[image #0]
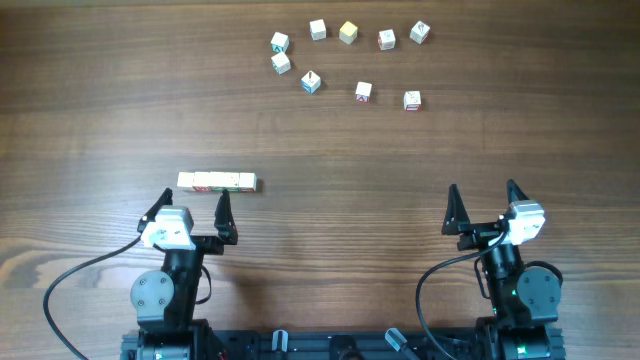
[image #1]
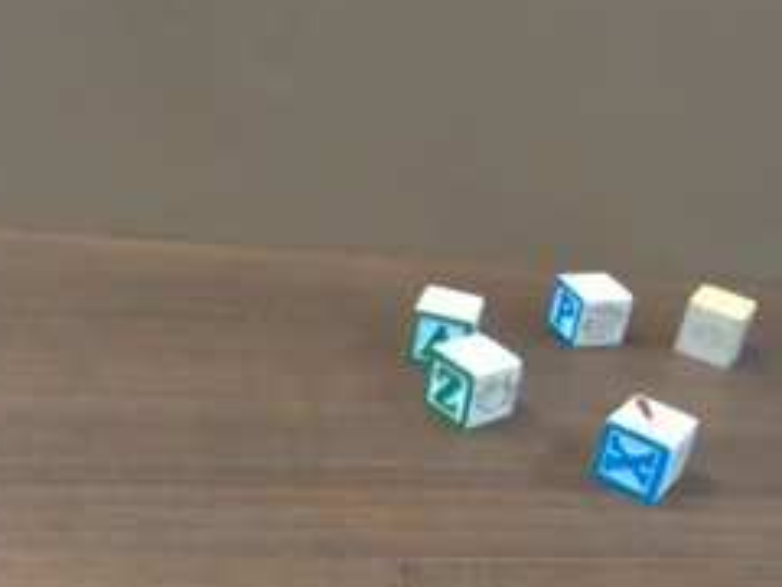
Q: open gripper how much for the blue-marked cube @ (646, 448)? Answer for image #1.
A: 3.5 centimetres
